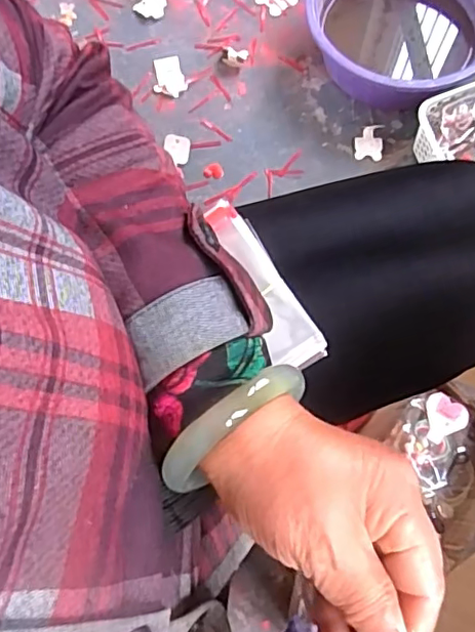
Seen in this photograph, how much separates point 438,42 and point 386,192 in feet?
2.342

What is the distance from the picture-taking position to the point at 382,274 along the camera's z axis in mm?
410

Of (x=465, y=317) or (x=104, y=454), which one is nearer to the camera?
(x=104, y=454)

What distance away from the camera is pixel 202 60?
912mm

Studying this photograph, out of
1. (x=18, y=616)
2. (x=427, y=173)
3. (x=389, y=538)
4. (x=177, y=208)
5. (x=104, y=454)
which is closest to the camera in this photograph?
(x=18, y=616)

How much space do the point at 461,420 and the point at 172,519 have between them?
43.0cm

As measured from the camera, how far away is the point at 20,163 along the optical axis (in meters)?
0.208

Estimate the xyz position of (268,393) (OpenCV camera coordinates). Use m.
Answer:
(0.013, 0.032, 0.245)

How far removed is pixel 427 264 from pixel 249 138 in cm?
54.9

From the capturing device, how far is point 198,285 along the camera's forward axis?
25.0 centimetres

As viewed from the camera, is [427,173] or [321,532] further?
[427,173]

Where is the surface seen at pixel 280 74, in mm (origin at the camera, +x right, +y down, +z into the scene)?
(70, -397, 907)

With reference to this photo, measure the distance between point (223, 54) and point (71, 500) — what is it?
0.875 m

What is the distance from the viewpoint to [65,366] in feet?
0.622

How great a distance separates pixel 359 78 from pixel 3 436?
2.507 ft

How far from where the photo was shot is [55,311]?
197 mm

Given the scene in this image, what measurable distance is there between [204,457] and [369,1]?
921 mm

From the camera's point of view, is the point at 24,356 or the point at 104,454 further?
the point at 104,454

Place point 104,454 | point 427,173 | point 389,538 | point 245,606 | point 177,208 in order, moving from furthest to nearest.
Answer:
point 245,606
point 427,173
point 177,208
point 389,538
point 104,454

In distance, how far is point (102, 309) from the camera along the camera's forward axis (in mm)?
220

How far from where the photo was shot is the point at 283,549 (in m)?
0.221

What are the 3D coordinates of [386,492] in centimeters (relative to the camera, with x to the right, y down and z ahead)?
(5.7, 6.6, 22.5)

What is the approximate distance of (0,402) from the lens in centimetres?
17.0
